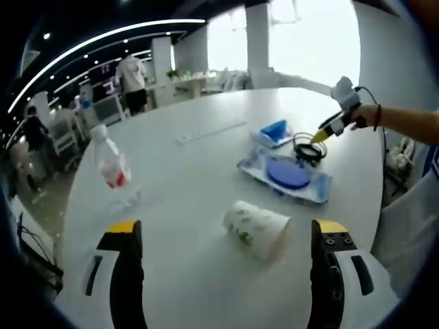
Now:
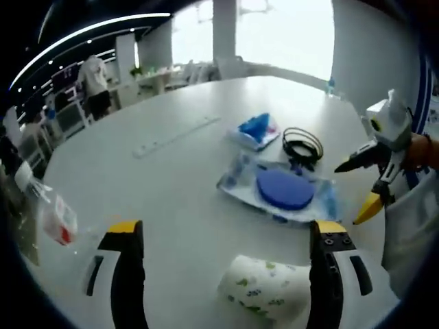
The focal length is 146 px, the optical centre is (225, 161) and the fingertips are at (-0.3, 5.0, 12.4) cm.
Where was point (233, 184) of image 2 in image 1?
[249, 166]
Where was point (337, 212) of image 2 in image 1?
[324, 195]
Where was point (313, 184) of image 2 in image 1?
[311, 175]
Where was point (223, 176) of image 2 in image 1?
[242, 160]
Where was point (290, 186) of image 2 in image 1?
[291, 173]
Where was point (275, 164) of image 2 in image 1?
[284, 158]
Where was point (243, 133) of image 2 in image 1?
[263, 134]
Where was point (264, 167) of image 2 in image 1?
[274, 159]
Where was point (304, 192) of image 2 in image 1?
[302, 178]
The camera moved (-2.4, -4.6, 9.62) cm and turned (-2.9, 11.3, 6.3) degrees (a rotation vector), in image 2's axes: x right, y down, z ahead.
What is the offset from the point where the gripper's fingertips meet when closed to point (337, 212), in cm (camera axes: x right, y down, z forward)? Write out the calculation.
Match in image 1: (324, 195)
Lens distortion: too large to triangulate
Estimated depth ≈ 16.7 cm
Right of the camera ≈ 17.5 cm
Down from the camera ≈ 8.1 cm
From the fingertips = (right, down, depth) − fingertips = (17.5, 8.1, 16.7) − (-0.3, 5.0, 12.4) = (17.8, 3.1, 4.3) cm
Between the fingers? no
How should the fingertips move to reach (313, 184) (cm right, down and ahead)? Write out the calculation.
Match in image 1: (311, 175)
Lens distortion: significant, but it mostly cancels in the depth
With the camera's turn undone = (311, 175) rotated by (2.9, -11.3, -6.3) degrees = (276, 159)
Shift in x = 276 − 313 = -37 px
Pixels from centre = 276 − 225 = 51 px
Depth = (focal length × move right − pixels from centre × move ahead) / shift = (146 × (-2.4) − 51 × 9.62) / (-37) = (-350.4 − 490.62) / (-37) = -841.02 / (-37) = 22.7 cm
Right of the camera ≈ 15.9 cm
Down from the camera ≈ 4.3 cm
From the fingertips = (right, down, depth) − fingertips = (15.9, 4.3, 22.7) − (-0.3, 5.0, 12.4) = (16.2, -0.7, 10.3) cm
Between the fingers? no
